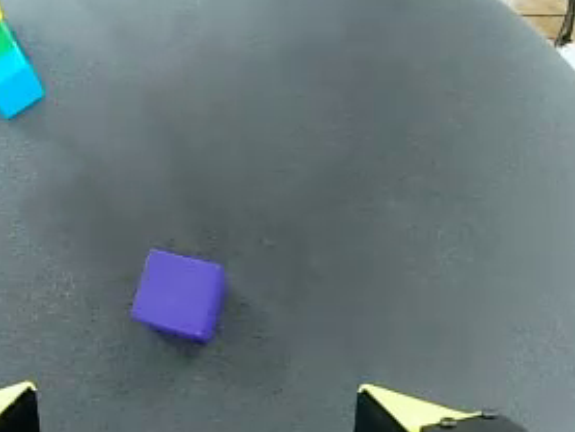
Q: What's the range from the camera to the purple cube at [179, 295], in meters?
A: 0.166
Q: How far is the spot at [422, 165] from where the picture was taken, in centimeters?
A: 23.4
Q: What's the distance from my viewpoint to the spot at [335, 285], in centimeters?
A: 20.4
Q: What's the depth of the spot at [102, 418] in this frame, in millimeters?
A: 170
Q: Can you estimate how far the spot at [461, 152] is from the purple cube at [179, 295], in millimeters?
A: 176
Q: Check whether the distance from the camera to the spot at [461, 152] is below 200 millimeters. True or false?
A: false
